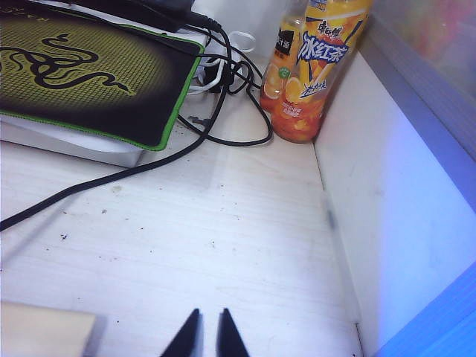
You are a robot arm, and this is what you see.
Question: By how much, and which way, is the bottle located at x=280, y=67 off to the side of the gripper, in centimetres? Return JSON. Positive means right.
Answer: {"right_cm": 5.1}

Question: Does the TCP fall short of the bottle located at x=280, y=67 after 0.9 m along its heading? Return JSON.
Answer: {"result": false}

